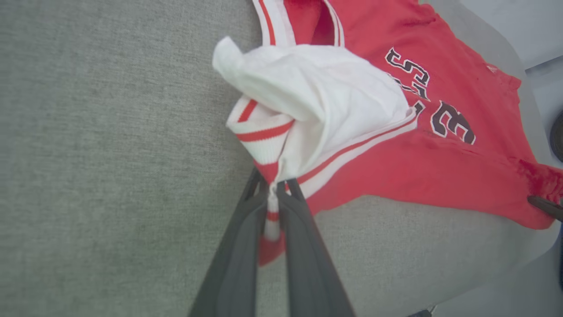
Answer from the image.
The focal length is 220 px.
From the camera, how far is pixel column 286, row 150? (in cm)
9.3
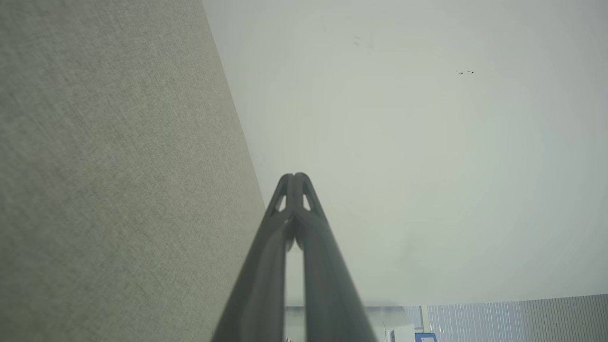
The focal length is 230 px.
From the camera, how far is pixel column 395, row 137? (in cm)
63.6
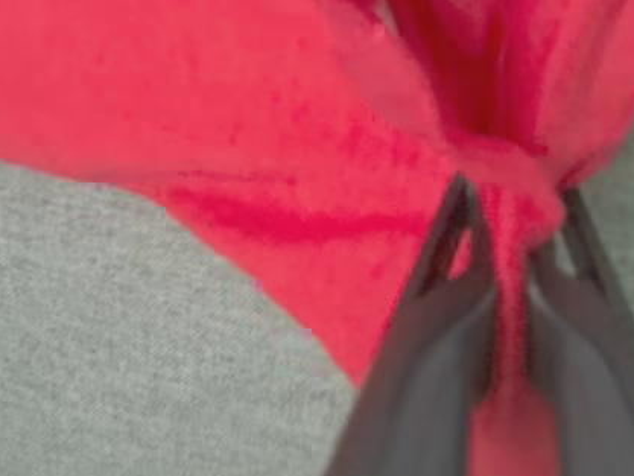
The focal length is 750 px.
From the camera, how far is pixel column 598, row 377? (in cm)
6.8
